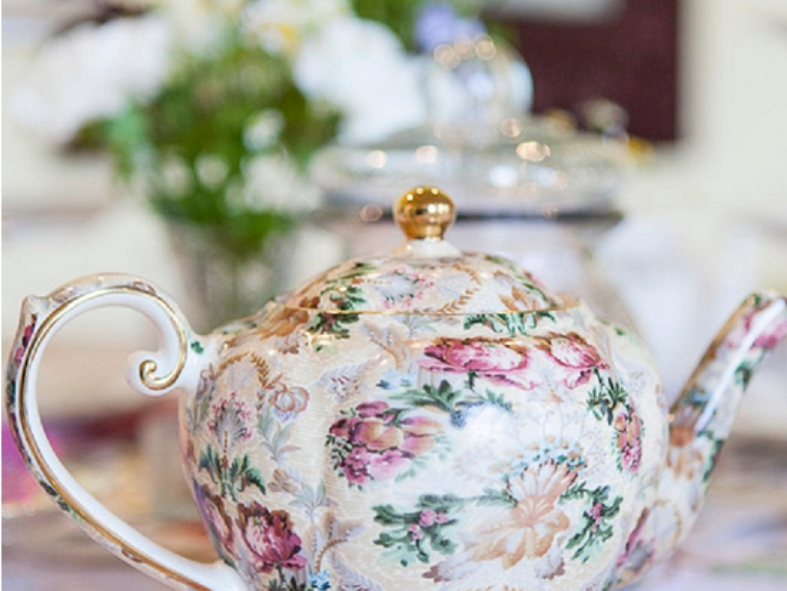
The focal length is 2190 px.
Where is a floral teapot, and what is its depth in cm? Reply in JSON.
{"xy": [414, 480], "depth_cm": 63.1}
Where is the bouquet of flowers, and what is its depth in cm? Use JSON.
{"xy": [219, 80], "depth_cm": 111.9}
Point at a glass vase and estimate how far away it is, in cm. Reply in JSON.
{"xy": [229, 275], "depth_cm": 109.5}
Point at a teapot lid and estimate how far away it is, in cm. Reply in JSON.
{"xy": [428, 272], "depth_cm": 67.4}
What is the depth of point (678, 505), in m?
0.711
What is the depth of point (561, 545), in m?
0.650
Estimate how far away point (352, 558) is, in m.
0.639
